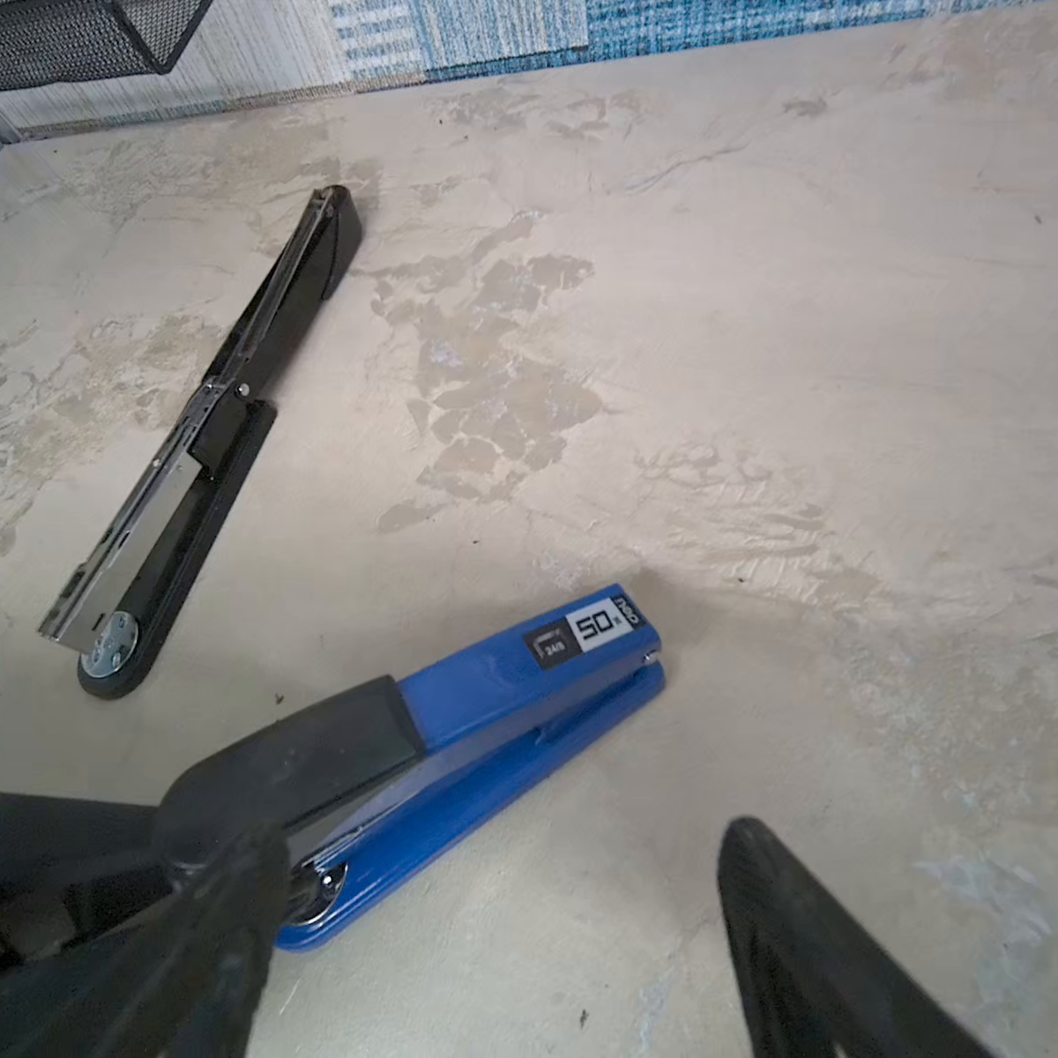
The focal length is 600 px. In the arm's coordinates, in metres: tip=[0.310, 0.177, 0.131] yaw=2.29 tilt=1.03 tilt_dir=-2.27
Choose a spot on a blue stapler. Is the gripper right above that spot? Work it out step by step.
Blue stapler: pixel (488, 723)
Spot straight below the gripper: (586, 885)
Gap right in the picture ~ -0.016 m
Gap up in the picture ~ 0.035 m
Picture right, in the arm's axes = (cos(yaw), sin(yaw)) = (cos(2.29), sin(2.29)) = (-0.659, 0.752)
Picture up, in the arm's axes = (-sin(yaw), cos(yaw)) = (-0.752, -0.659)
Move = gap right * picture right + gap up * picture up = -0.016 * (-0.659, 0.752) + 0.035 * (-0.752, -0.659) = (-0.016, -0.035) m
Goal = tip + move = (0.310, 0.177) + (-0.016, -0.035) = (0.294, 0.142) m
Distance to move = sqrt((-0.016)**2 + (-0.035)**2) = 0.038 m
Lined up (within 0.02 m)? 0.038 >= 0.02, so no
